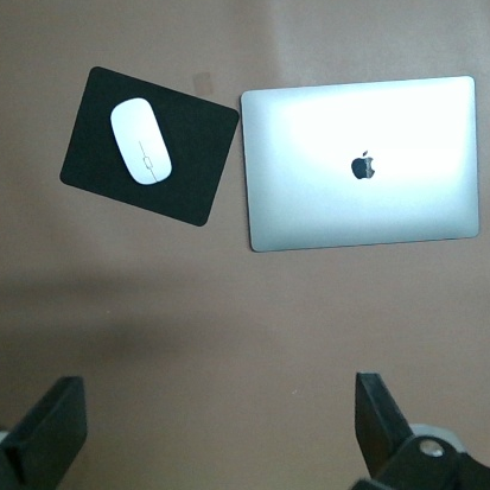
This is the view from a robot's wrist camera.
[request] What is the true length of the white mouse seen at column 138, row 137, not its size in pixels?
1: 5.4 cm 2: 1.2 cm 3: 11.1 cm 4: 2.6 cm
[reply] 3
[request] Teleop here, how wide is the white mouse seen at column 138, row 137 so I can set the jaws?
1: 3.4 cm 2: 5.5 cm 3: 2.1 cm
[reply] 2
[request] Range to the white mouse seen at column 138, row 137?
1: 136.8 cm 2: 89.8 cm 3: 38.7 cm 4: 58.9 cm
[reply] 4
